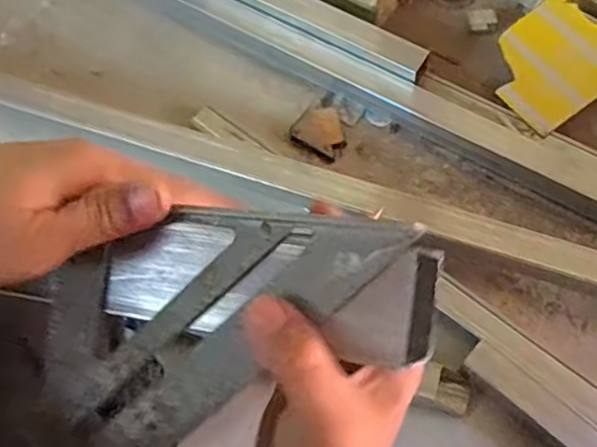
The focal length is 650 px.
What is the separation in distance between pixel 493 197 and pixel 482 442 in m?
0.378

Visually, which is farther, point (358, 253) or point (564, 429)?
point (564, 429)

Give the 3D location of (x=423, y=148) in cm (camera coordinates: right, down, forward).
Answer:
(20.6, -12.3, 104.9)

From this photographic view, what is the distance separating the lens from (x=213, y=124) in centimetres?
106.7

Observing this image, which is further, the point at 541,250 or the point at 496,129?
the point at 496,129

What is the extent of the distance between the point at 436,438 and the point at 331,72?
0.596 meters

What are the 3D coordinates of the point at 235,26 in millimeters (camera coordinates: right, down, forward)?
(-109, -348, 1162)

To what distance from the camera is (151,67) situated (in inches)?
45.30

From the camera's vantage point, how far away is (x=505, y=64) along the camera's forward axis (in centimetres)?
105.2

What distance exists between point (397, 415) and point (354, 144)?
30.89 inches

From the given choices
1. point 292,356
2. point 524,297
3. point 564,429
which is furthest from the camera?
point 524,297

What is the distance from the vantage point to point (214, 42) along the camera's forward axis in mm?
1155

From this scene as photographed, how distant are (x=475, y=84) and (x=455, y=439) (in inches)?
22.24

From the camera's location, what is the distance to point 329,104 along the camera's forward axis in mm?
1088

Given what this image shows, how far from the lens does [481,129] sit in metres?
1.017

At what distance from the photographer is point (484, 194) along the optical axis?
1.009m

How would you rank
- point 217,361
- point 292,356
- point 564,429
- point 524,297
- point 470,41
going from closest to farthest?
point 292,356
point 217,361
point 564,429
point 524,297
point 470,41

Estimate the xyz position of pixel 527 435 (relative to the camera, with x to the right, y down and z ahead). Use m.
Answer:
(0.300, 0.279, 0.825)

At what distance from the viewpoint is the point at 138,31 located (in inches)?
46.44

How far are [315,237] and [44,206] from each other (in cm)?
11.6

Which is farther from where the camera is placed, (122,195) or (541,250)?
(541,250)

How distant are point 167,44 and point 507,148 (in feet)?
2.011

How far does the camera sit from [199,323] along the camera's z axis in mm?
299
